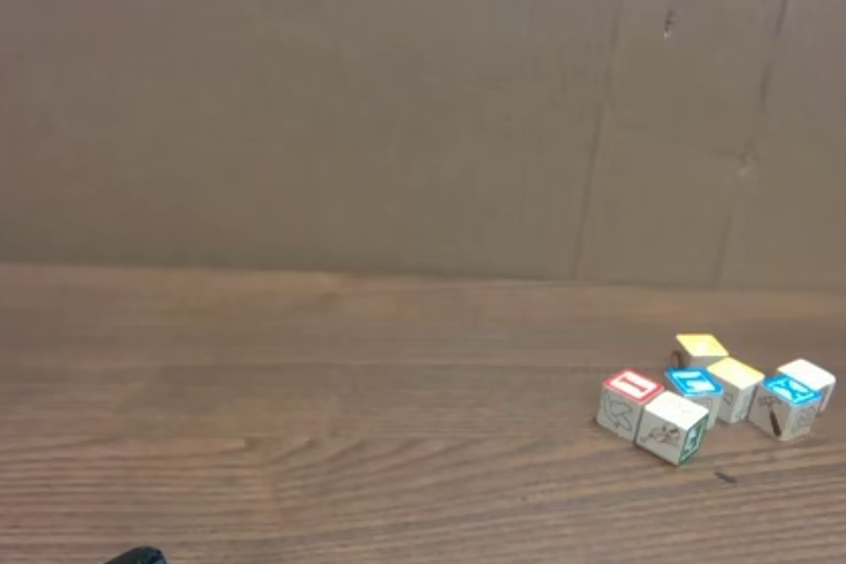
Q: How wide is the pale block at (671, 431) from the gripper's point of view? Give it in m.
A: 0.039 m or so.
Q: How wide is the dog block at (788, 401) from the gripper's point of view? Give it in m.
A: 0.040 m or so.
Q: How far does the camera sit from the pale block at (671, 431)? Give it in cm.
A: The pale block at (671, 431) sits about 39.4 cm away.
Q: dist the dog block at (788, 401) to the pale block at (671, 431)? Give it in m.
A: I'd say 0.091 m.
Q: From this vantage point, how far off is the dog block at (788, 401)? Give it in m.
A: The dog block at (788, 401) sits about 0.424 m away.
